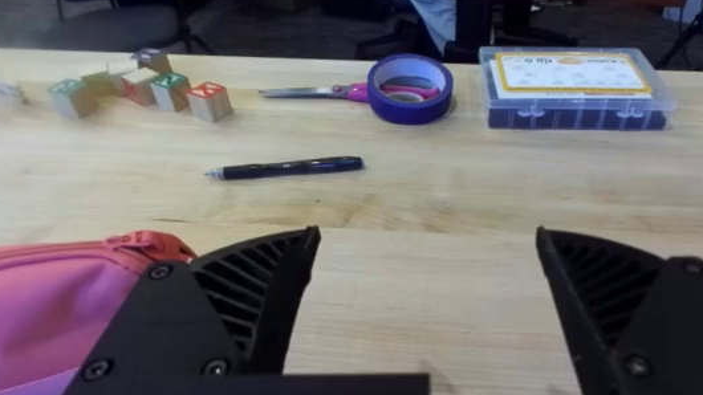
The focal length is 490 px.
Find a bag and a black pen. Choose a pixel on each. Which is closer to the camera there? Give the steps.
Bag: at (59, 308), depth: about 26.7 cm
Black pen: at (287, 167), depth: about 45.9 cm
Comparison: 26.7 < 45.9
Closer: bag
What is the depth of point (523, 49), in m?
0.592
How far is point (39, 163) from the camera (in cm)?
47.2
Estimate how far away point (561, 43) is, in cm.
268.0
